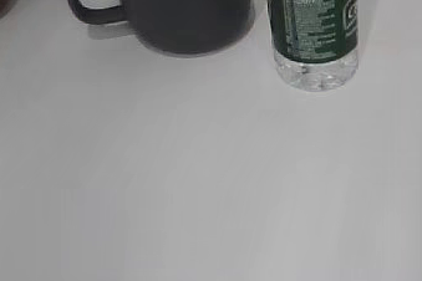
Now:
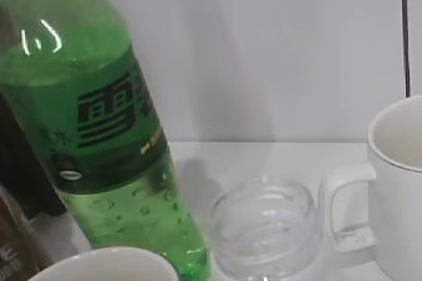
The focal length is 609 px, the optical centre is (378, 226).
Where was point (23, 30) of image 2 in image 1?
out of view
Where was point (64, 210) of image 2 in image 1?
out of view
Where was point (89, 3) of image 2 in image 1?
out of view
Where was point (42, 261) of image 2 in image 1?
out of view
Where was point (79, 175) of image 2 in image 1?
out of view
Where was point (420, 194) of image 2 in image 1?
out of view
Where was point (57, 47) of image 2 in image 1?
out of view
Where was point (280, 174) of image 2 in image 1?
out of view
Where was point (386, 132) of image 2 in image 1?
out of view
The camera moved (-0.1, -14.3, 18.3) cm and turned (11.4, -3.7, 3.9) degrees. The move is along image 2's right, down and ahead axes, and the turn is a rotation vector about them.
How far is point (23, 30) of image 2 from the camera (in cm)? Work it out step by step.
Same point in image 1: out of view, so can't triangulate
Depth by eye ≈ 25.9 cm
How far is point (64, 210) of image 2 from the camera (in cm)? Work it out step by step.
Same point in image 1: out of view, so can't triangulate
Depth by eye ≈ 42.4 cm
